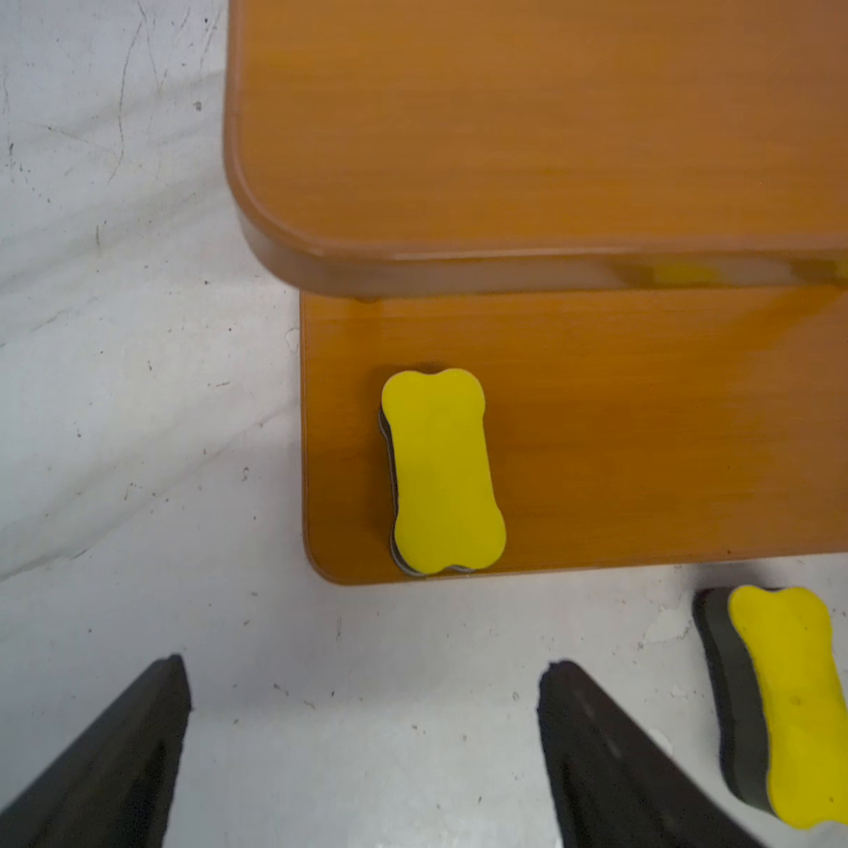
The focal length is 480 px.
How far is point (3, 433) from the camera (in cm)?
20.0
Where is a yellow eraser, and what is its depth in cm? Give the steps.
Position in the image: (449, 522)
Opposite edges: (433, 374), (451, 567)
Size in pixels = √((451 - 433)² + (567 - 374)²) = 194 px
Actual size ≈ 6.8 cm
Depth = focal length × actual size / size in pixels = 480 × 6.8 / 194 = 16.8 cm
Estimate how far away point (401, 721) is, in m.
0.175
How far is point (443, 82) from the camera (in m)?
0.077
